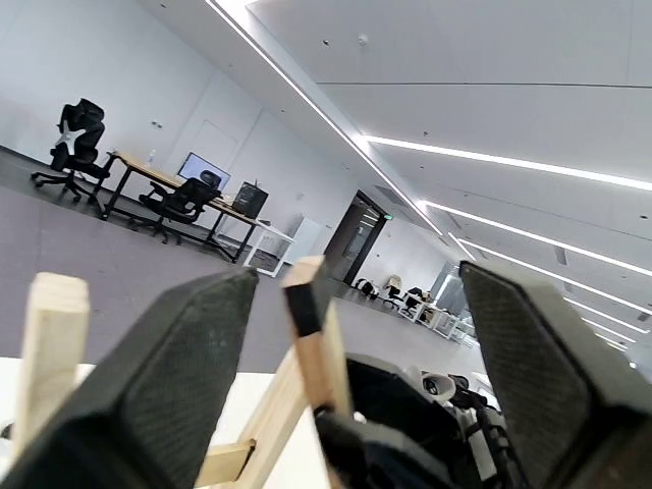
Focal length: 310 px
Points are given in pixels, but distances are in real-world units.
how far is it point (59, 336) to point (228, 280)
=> Approximately 13.1 cm
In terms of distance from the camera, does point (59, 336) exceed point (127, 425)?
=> Yep
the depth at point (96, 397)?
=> Approximately 4.2 cm
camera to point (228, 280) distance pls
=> Approximately 8.0 cm
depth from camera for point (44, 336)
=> Approximately 14.3 cm
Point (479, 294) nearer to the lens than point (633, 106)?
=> Yep
